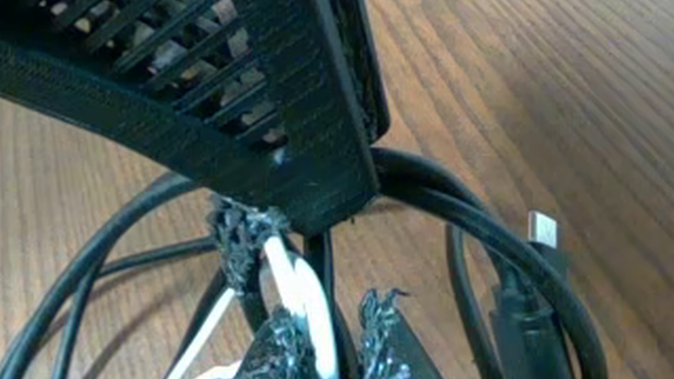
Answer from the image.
(1) Guess how far pixel 7,22 is from the lens.
A. 2.3in
B. 1.6in
C. 3.2in
Solution: C. 3.2in
(2) distance pixel 89,49 and pixel 7,22
Use inches.
Solution: 0.4in
(3) What's the as-the-crow-flies distance from pixel 20,213 to pixel 1,234, in inches?
Solution: 0.5in
(4) Check: pixel 20,213 nearer than 18in to camera?
A. Yes
B. No
Solution: A. Yes
(5) Between pixel 89,49 and pixel 1,234, what's closest to the camera?
A. pixel 1,234
B. pixel 89,49
Solution: B. pixel 89,49
